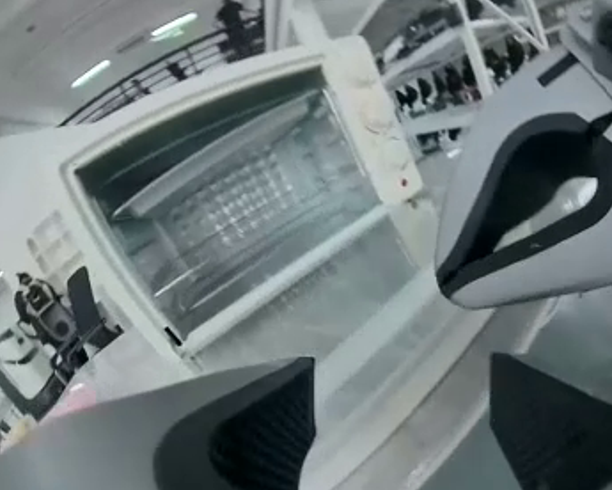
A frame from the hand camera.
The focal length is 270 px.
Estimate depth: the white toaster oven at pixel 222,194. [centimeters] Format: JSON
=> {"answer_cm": 53.4}
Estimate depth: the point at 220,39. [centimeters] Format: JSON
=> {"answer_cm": 460.7}
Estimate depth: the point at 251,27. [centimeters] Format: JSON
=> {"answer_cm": 447.9}
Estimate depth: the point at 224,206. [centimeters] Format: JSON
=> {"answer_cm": 54.0}
